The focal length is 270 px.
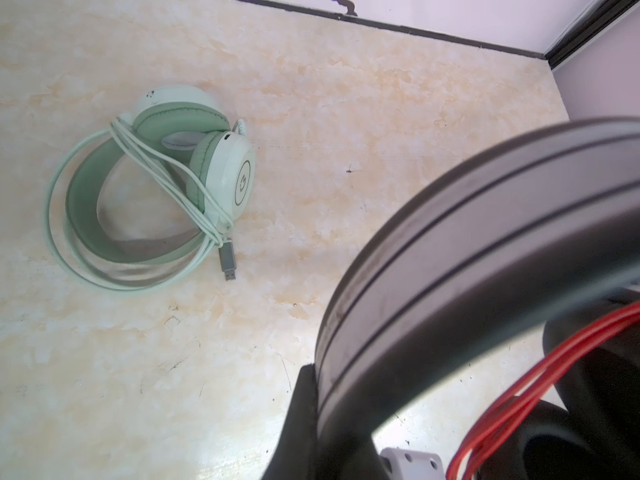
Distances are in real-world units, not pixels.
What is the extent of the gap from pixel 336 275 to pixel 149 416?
254 millimetres

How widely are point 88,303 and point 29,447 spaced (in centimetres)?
12.4

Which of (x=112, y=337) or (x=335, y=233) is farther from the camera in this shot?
(x=335, y=233)

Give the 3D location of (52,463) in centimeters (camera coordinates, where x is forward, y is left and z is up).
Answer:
(26.4, 25.2, -19.6)

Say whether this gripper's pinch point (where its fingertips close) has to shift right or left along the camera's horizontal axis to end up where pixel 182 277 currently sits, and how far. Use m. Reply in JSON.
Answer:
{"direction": "left", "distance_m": 0.153}

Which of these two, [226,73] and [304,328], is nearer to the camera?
[304,328]

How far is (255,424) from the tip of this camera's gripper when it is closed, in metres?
0.27

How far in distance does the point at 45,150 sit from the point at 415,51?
613 millimetres

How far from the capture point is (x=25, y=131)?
1.033 ft

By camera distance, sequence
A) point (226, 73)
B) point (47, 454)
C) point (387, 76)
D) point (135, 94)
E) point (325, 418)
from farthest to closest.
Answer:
point (387, 76)
point (226, 73)
point (135, 94)
point (47, 454)
point (325, 418)

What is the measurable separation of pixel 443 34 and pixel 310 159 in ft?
1.52

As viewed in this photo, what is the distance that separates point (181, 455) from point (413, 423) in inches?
10.90

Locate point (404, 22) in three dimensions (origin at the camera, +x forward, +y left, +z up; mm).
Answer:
(549, -179, 432)

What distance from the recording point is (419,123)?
1.574 feet

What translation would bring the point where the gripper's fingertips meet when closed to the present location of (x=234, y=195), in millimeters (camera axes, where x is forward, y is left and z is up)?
(194, 93, 92)

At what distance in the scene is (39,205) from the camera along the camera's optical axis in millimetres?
303

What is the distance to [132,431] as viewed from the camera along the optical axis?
284 mm

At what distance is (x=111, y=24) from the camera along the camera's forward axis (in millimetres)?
371

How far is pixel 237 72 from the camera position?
407 mm

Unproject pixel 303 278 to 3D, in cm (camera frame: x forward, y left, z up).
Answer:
(36.4, 2.3, -4.7)

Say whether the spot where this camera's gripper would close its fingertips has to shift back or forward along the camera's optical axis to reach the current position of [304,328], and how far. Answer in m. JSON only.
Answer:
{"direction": "forward", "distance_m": 0.253}

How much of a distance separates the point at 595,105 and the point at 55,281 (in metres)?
1.04

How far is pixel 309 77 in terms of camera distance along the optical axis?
44.0 cm

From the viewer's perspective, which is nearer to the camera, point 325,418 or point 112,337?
point 325,418

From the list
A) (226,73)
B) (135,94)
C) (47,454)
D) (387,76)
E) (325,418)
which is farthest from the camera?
(387,76)

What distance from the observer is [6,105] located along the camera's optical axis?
0.32m

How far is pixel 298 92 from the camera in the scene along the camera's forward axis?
42.8 centimetres
